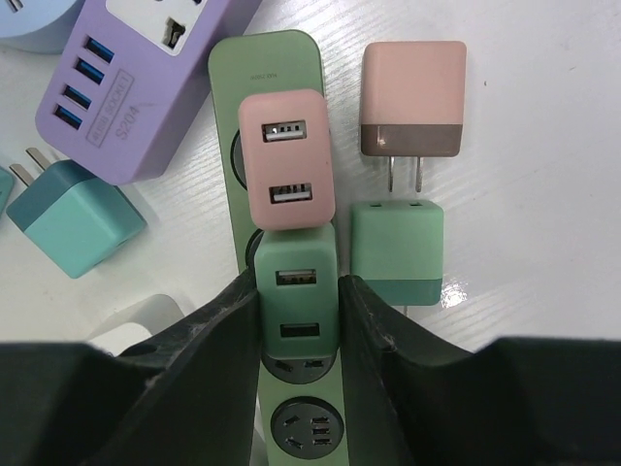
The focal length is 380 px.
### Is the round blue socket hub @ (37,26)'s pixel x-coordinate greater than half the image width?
no

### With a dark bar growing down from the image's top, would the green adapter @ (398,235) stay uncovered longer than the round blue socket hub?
yes

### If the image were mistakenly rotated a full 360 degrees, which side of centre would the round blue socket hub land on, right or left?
left

